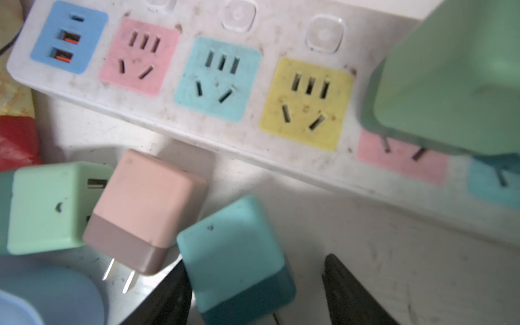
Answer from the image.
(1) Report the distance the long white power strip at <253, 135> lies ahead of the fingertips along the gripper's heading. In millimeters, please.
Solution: 14
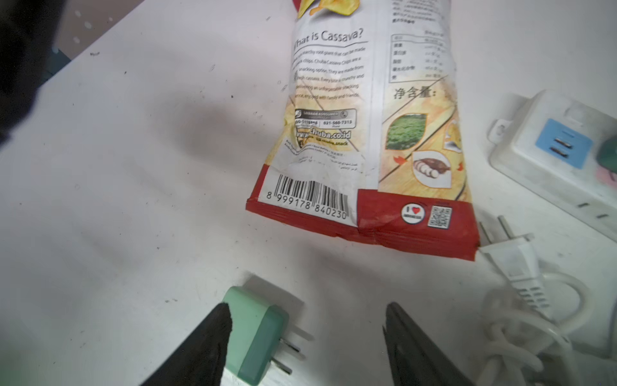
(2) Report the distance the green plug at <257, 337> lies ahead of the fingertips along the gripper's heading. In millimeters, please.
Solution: 22
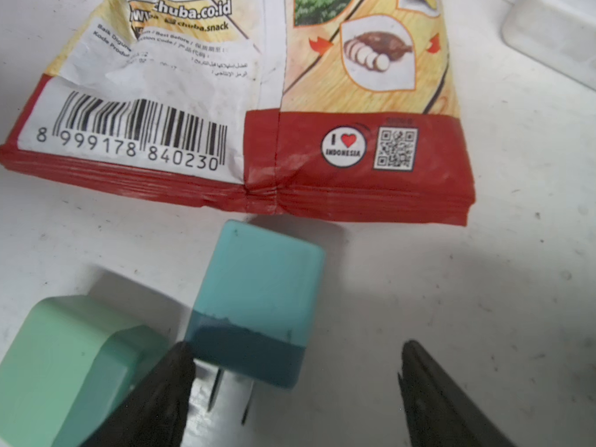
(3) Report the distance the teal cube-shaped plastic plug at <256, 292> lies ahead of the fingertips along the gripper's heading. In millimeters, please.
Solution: 14
